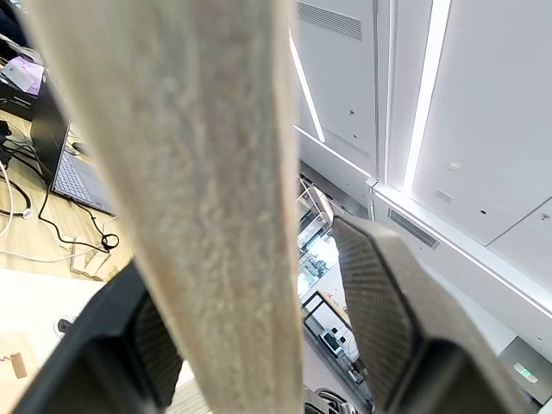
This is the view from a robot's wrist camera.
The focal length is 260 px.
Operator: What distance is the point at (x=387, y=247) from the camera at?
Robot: Roughly 0.066 meters.
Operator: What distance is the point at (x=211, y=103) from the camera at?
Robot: Roughly 0.040 meters.
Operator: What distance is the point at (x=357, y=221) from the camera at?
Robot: Roughly 0.084 meters.
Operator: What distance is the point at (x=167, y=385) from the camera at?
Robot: Roughly 0.066 meters.
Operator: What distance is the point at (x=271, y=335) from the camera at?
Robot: Roughly 0.062 meters.
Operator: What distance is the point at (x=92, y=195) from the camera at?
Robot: Roughly 0.886 meters.
